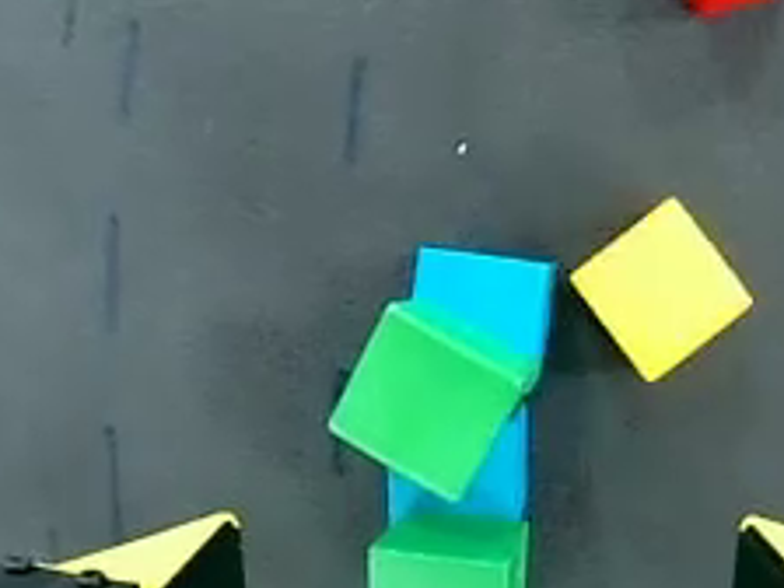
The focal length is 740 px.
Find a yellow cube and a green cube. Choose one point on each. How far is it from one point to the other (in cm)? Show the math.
Yellow cube: at (656, 285), depth ≈ 16.1 cm
Green cube: at (432, 397), depth ≈ 13.9 cm
Gap across the image ≈ 5.2 cm
Depth gap = 16.1 - 13.9 = 2.2 cm
Distance = sqrt(gap across the image^2 + depth gap^2) = sqrt(5.2^2 + 2.2^2) = 5.6 cm
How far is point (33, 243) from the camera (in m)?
0.227
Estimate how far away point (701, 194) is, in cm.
18.8
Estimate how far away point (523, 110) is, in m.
0.197
